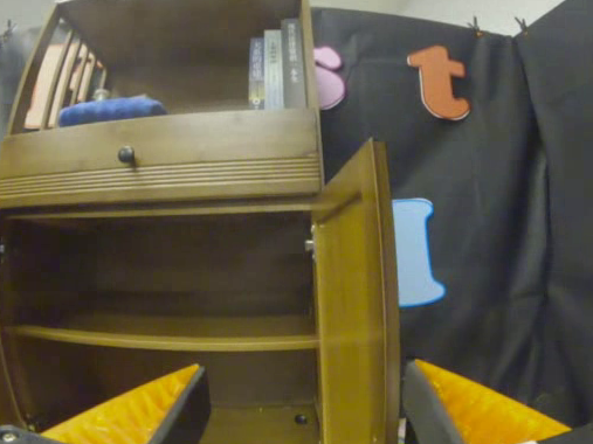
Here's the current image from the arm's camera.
- What's the distance from my viewpoint to the point at <405, 126>?
A: 289 mm
B: 988 mm
C: 1827 mm
D: 534 mm
- B
- Find the depth of the point at <370, 13>.
A: 1748 mm
B: 1053 mm
- B
- I want to know how far the point at <411, 212> is from the camera.
A: 1637 mm
B: 938 mm
- B
- The point at <532, 288> or the point at <25, 304>: which one is nearer the camera?
A: the point at <532, 288>
B: the point at <25, 304>
- B
